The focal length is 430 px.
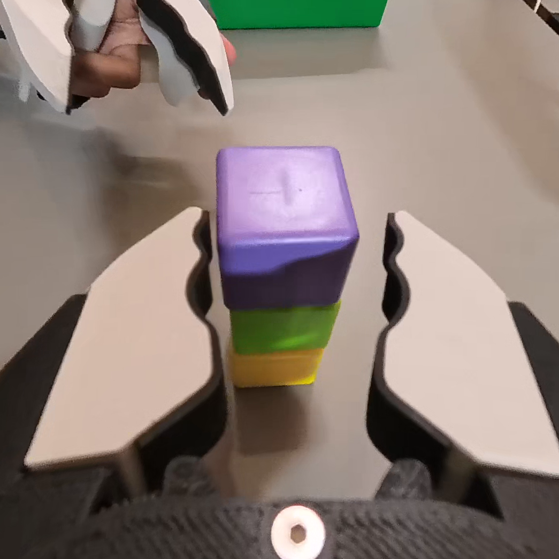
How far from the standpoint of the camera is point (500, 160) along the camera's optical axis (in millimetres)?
330

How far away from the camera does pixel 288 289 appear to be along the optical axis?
5.63 inches

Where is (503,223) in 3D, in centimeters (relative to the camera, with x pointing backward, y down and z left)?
(-29.4, -4.1, -15.9)

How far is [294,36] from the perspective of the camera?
0.41m

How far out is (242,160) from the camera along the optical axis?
0.14 meters

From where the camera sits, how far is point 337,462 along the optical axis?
0.21 meters

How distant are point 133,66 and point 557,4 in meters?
0.54

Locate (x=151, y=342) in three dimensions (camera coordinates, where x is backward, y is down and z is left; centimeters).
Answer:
(-8.4, 1.1, 2.4)

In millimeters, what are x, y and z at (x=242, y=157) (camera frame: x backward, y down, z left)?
(-137, -40, 11)

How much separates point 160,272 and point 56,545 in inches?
2.22

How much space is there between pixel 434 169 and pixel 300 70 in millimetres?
158

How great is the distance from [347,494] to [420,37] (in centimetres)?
43.2

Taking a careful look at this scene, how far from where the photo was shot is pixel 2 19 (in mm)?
175

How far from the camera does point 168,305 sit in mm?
92

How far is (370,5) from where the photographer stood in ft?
1.33

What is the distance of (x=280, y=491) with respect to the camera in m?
0.20
